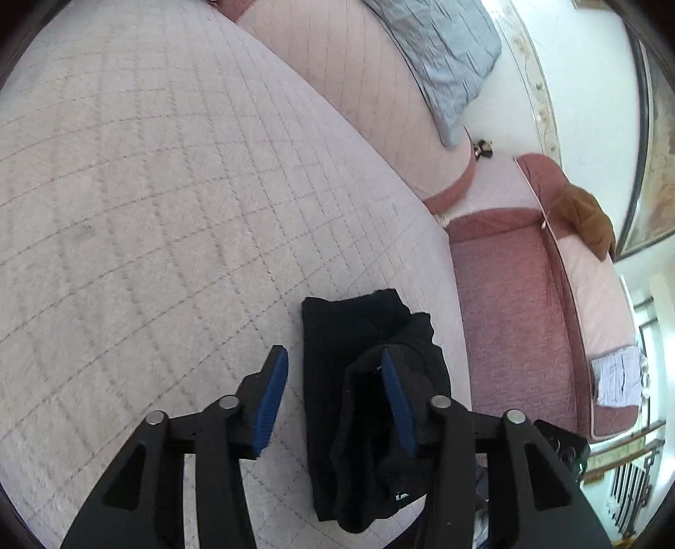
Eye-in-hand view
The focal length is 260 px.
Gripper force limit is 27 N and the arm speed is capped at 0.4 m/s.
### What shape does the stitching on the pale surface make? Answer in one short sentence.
The stitching makes diamond shapes.

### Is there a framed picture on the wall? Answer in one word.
Yes

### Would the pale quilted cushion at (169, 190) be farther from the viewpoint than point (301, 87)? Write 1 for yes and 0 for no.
0

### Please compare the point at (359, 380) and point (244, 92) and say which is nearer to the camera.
The point at (359, 380)

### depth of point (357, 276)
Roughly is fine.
28 cm

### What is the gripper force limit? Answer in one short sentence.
The gripper force limit is 27 N.

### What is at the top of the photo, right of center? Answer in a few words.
A grey-blue pillow

